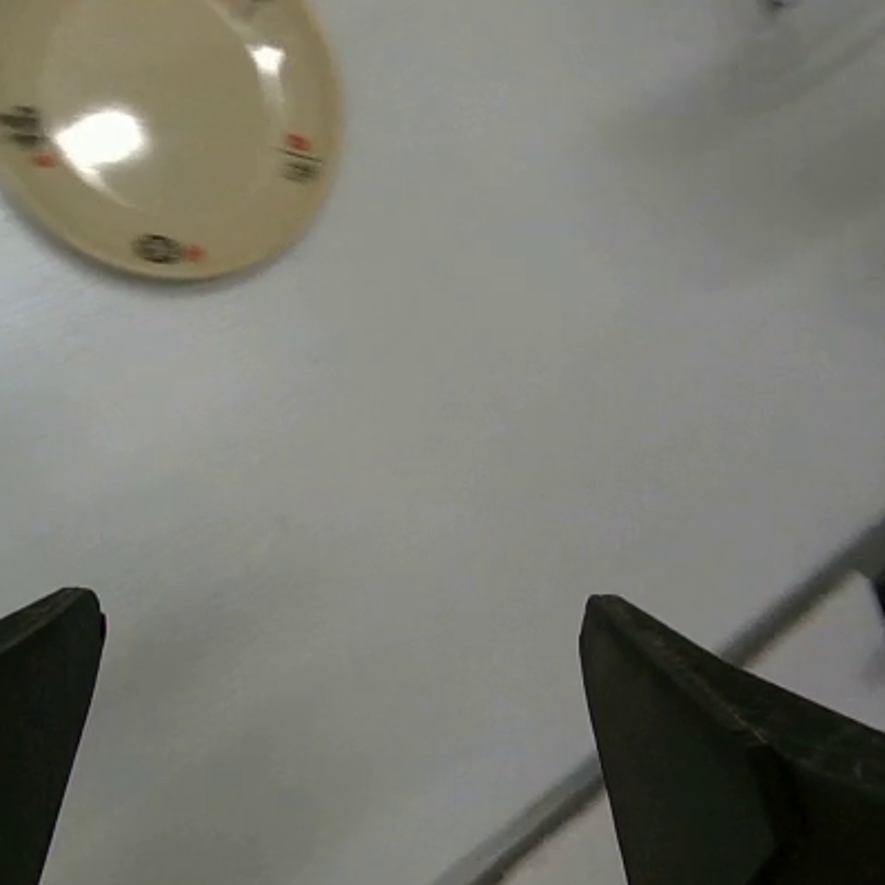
Input: how far are the fingertips from the tan plate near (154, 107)?
a) 29.5 cm
b) 13.5 cm
Output: a) 29.5 cm
